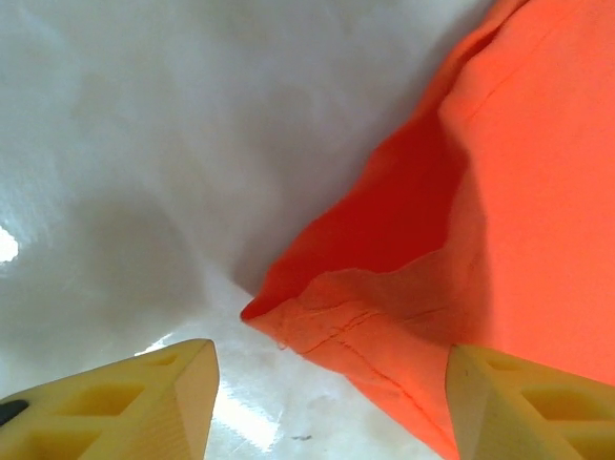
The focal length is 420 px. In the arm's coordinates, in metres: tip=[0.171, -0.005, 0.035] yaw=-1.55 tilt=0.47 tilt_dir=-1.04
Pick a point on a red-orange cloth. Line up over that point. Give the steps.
Red-orange cloth: pixel (506, 224)
Going straight down, the gripper lands at: (315, 338)
Offset right in the picture ≈ 0.074 m
Offset up in the picture ≈ 0.018 m
Picture right, in the arm's axes = (cos(yaw), sin(yaw)) = (cos(-1.55), sin(-1.55)) = (0.021, -1.000)
Picture up, in the arm's axes = (-sin(yaw), cos(yaw)) = (1.000, 0.021)
Move = offset right · picture right + offset up · picture up = 0.074 · (0.021, -1.000) + 0.018 · (1.000, 0.021) = (0.020, -0.074) m
Goal = tip + move = (0.171, -0.005) + (0.020, -0.074) = (0.191, -0.079) m
Length of the move = √(0.020² + (-0.074)²) = 0.077 m
Lined up before the move (within 0.02 m)? 0.077 ≥ 0.02, so no
